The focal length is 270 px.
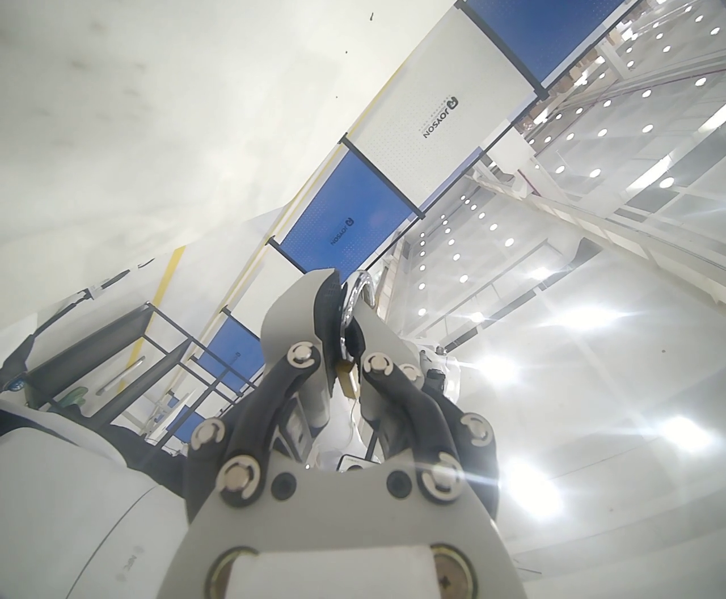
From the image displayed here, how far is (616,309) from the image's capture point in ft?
16.05

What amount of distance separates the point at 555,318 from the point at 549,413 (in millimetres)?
1979

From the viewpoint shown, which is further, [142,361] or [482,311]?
[482,311]

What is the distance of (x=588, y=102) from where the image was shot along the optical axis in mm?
6633

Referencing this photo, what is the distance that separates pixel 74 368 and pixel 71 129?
2.17 metres

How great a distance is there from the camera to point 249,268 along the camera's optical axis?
392.7 centimetres

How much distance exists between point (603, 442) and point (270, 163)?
6299 millimetres

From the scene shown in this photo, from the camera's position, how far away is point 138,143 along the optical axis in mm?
158

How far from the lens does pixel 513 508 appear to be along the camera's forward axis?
15.442ft

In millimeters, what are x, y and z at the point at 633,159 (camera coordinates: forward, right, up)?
(5064, 5766, 2893)

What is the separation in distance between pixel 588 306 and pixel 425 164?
16.323 feet

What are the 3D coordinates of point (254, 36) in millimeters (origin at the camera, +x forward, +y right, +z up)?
(164, -63, 170)

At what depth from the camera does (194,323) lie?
11.738 ft

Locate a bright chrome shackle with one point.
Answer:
[363,288]

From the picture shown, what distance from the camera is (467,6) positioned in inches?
83.96

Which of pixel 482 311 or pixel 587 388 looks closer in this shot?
pixel 587 388

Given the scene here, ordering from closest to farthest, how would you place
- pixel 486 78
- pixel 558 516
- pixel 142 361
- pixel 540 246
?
1. pixel 486 78
2. pixel 142 361
3. pixel 558 516
4. pixel 540 246

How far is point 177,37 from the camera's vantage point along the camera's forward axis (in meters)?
0.12
